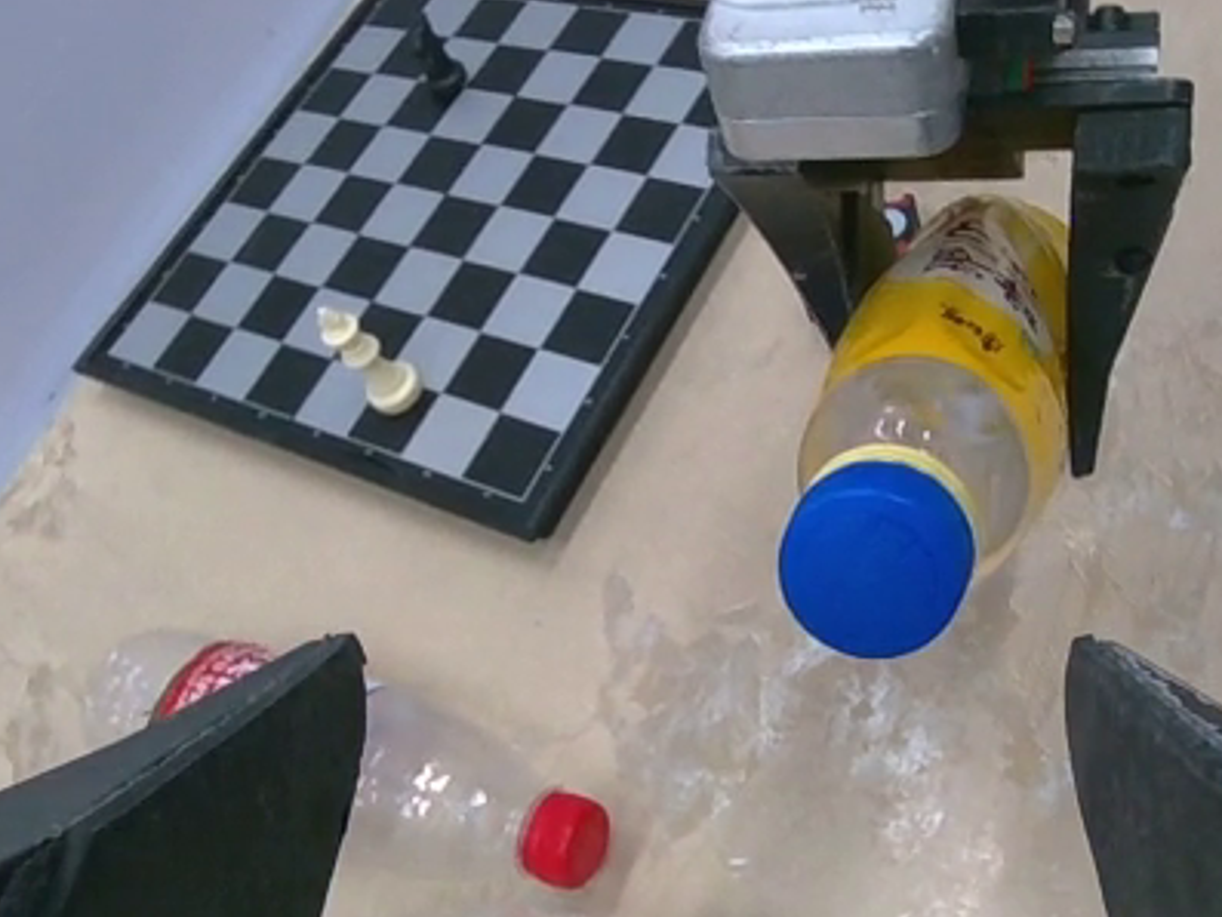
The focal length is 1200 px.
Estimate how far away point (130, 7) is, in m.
0.675
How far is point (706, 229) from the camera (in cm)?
56.5
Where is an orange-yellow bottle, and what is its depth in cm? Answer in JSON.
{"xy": [931, 460], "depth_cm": 20.2}
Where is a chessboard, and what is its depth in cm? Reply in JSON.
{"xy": [521, 232], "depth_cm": 59.3}
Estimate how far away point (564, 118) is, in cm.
62.8
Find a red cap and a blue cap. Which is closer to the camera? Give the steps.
Red cap: pixel (567, 829), depth ≈ 41.2 cm
Blue cap: pixel (875, 555), depth ≈ 19.0 cm
Comparison: 19.0 < 41.2
Answer: blue cap
